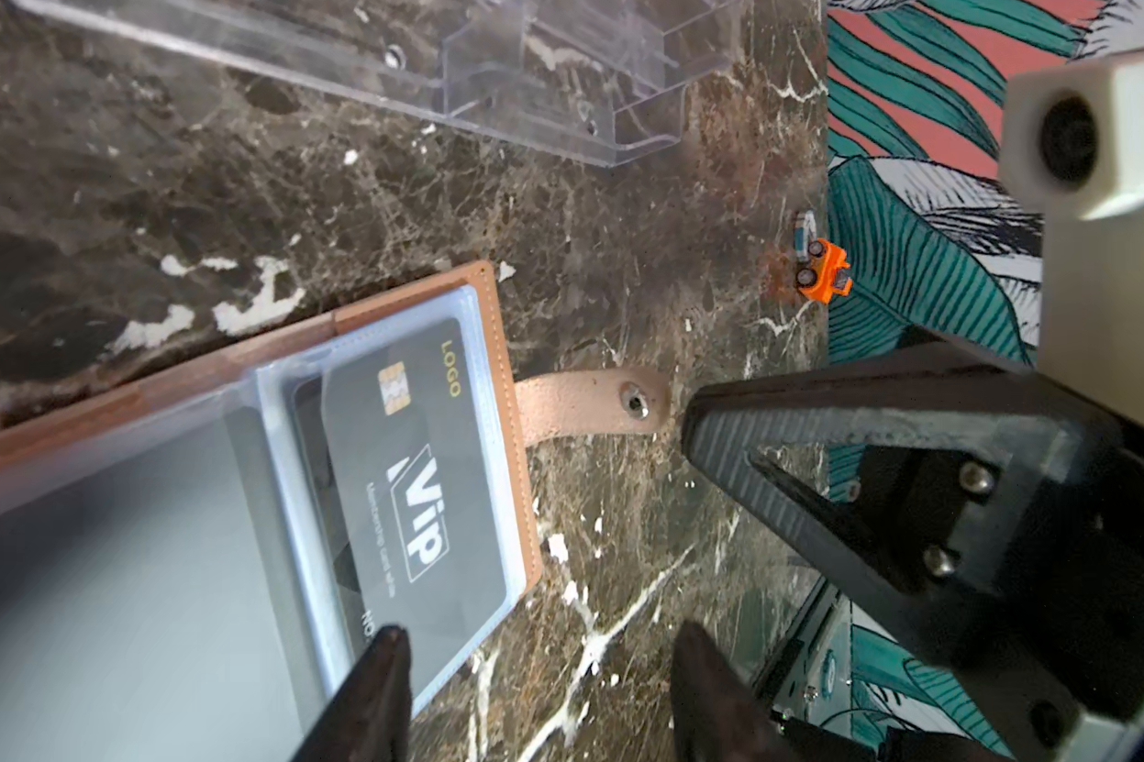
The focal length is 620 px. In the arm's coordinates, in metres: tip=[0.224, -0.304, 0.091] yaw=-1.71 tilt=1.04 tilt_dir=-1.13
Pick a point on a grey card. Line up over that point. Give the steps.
Grey card: pixel (397, 404)
Where the gripper would land: (288, 563)
Error right in the image ~ 0.029 m
Error up in the image ~ 0.029 m
Image right, in the arm's axes = (cos(yaw), sin(yaw)) = (cos(-1.71), sin(-1.71)) = (-0.139, -0.990)
Image up, in the arm's axes = (-sin(yaw), cos(yaw)) = (0.990, -0.139)
Move = error right * image right + error up * image up = 0.029 * (-0.139, -0.990) + 0.029 * (0.990, -0.139) = (0.025, -0.033) m
Goal = tip + move = (0.224, -0.304) + (0.025, -0.033) = (0.249, -0.337) m
Distance to move = sqrt(0.025**2 + (-0.033)**2) = 0.041 m
Lined up already (within 0.02 m)? 0.041 >= 0.02, so no
